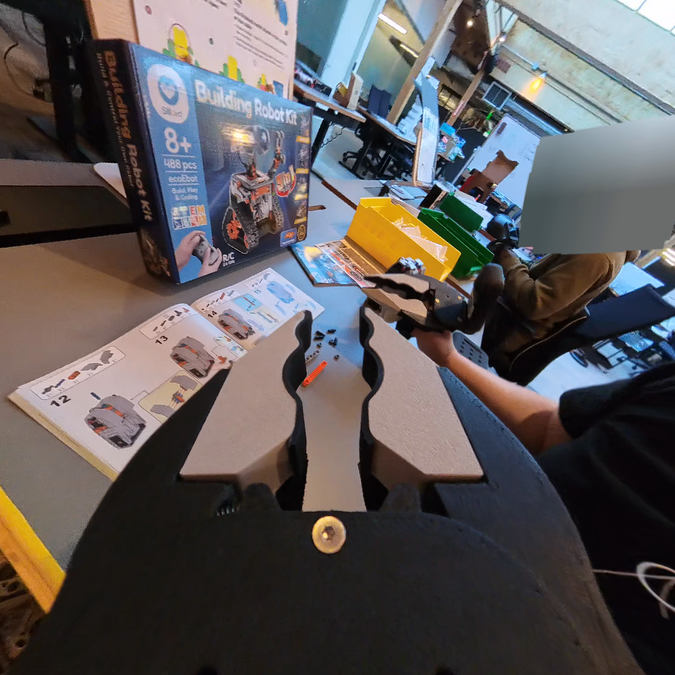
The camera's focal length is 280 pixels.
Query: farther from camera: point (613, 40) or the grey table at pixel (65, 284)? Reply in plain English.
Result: Point (613, 40) lies farther out.
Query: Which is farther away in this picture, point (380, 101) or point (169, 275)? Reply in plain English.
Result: Point (380, 101) sits farther back.
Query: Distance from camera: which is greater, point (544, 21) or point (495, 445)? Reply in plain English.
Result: That's point (544, 21).
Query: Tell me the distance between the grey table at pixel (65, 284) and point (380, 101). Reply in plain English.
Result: Approximately 590.9 cm.
